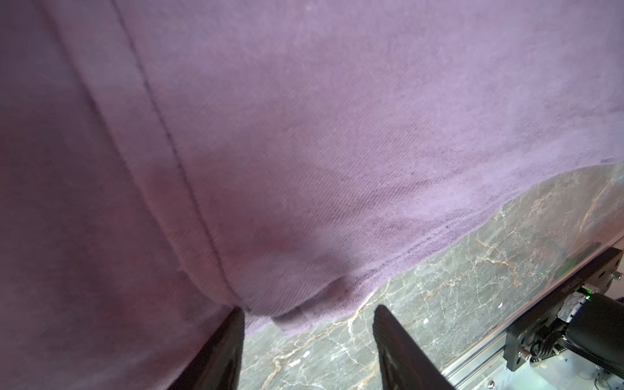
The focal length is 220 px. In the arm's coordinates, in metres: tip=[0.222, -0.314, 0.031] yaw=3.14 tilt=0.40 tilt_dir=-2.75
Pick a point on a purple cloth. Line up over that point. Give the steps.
Purple cloth: at (248, 155)
Going straight down, the gripper lands at: (300, 303)
Error right in the image ~ -0.018 m
Error up in the image ~ 0.066 m
Image right, in the arm's axes = (cos(yaw), sin(yaw)) = (cos(3.14), sin(3.14)) = (-1.000, 0.002)
Image up, in the arm's axes = (-sin(yaw), cos(yaw)) = (-0.002, -1.000)
Move = error right * image right + error up * image up = -0.018 * (-1.000, 0.002) + 0.066 * (-0.002, -1.000) = (0.018, -0.066) m
New position = tip + move = (0.222, -0.314) + (0.018, -0.066) = (0.240, -0.380) m
Length of the move = sqrt(0.018**2 + (-0.066)**2) = 0.068 m
Lined up already (within 0.02 m)? 0.068 >= 0.02, so no
